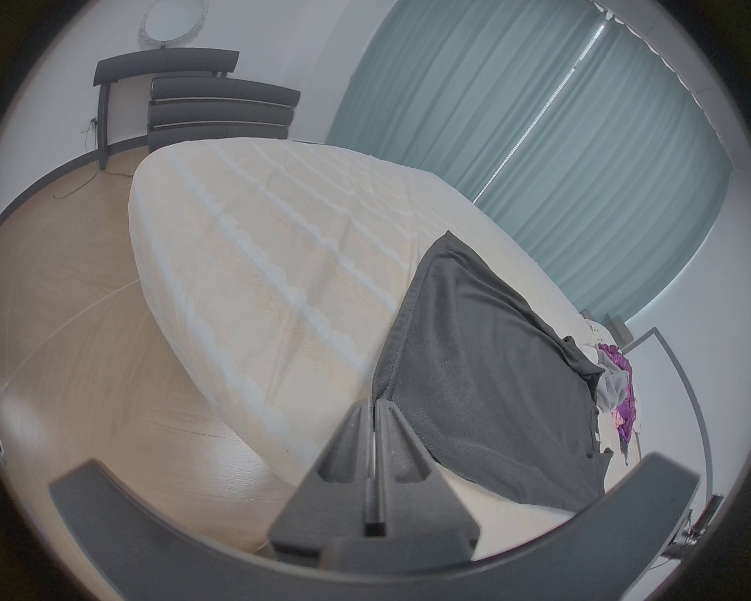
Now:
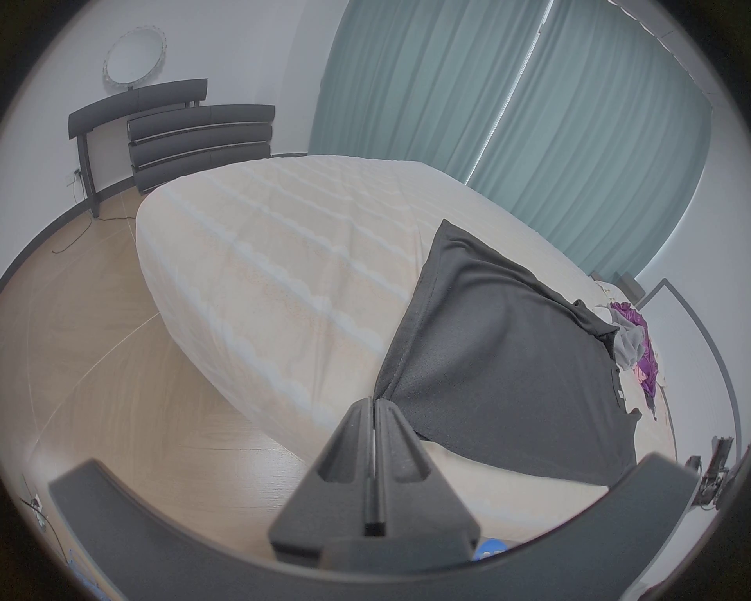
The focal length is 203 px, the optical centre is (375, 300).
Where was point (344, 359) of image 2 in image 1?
[309, 363]
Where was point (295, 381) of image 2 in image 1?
[250, 378]
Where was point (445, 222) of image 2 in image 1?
[448, 233]
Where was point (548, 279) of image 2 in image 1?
[541, 311]
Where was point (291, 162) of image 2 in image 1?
[302, 147]
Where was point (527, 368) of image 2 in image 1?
[509, 401]
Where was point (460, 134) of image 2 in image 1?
[477, 153]
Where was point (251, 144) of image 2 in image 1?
[269, 125]
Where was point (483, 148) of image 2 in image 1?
[497, 171]
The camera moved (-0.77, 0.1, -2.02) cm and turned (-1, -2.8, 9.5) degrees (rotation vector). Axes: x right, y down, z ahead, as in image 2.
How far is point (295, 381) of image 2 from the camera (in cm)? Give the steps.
Same point in image 1: (250, 378)
Lens distortion: too large to triangulate
Estimated depth ~ 14.5 cm
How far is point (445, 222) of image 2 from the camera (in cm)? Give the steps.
Same point in image 1: (448, 233)
Lens distortion: small
Corrected for the turn = (448, 233) rotated by (1, 2.8, -9.5) degrees = (447, 216)
Disparity in y = 216 - 222 = -6 px, too small to triangulate
Estimated depth ~ 41.8 cm
